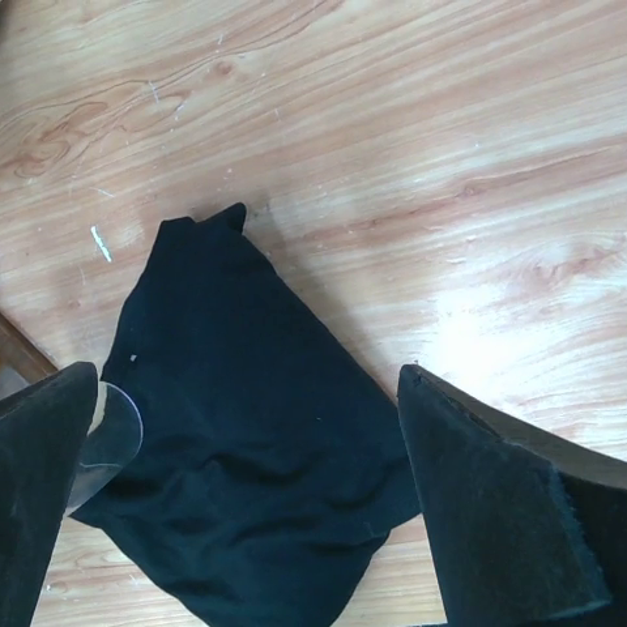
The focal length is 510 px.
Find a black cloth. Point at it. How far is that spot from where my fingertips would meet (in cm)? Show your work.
Where the fingertips would meet: pixel (244, 377), depth ≈ 14.9 cm
Black cloth: pixel (260, 497), depth ≈ 29.6 cm
Ahead = object depth - fingertip depth = 29.6 - 14.9 = 14.7 cm
Right of the fingertips ≈ 0.3 cm
Down from the fingertips ≈ 9.0 cm
Straight-line distance = sqrt(ahead^2 + right^2 + down^2) = sqrt(14.7^2 + 0.3^2 + 9.0^2) = 17.2 cm
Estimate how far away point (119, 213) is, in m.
0.331
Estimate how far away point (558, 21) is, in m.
0.256
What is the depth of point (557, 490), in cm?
7.0
